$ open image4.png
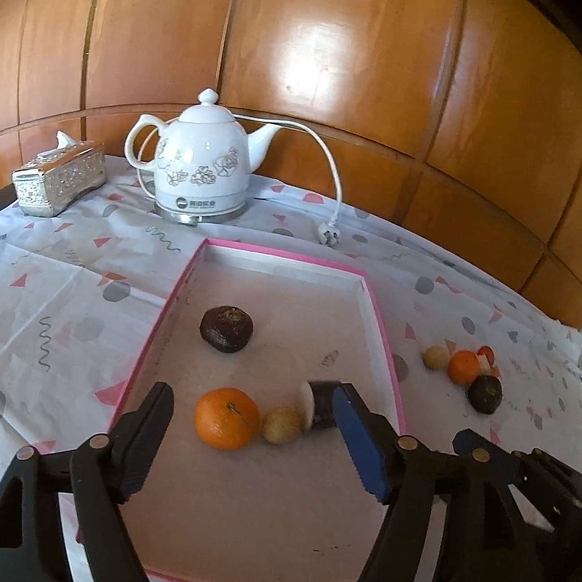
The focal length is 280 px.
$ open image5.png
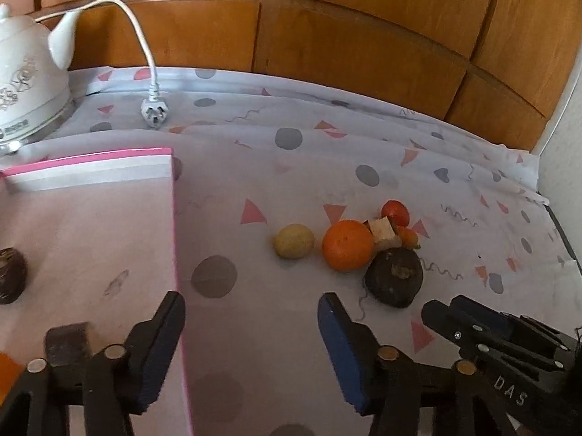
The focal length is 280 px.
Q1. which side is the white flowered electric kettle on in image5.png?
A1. Left.

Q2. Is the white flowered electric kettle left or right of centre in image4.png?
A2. Left.

